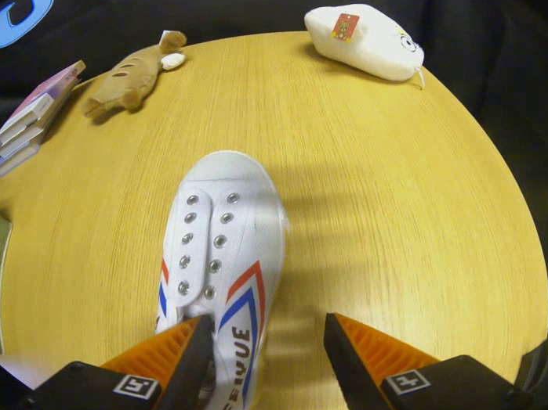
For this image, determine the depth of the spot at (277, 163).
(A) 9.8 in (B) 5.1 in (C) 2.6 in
(A) 9.8 in
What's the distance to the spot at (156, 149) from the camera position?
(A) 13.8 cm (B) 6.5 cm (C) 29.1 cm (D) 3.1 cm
(C) 29.1 cm
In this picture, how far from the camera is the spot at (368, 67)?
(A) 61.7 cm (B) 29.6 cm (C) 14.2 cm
(B) 29.6 cm
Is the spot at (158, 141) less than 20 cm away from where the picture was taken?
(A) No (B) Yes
(A) No
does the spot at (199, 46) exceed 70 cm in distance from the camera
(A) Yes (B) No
(B) No
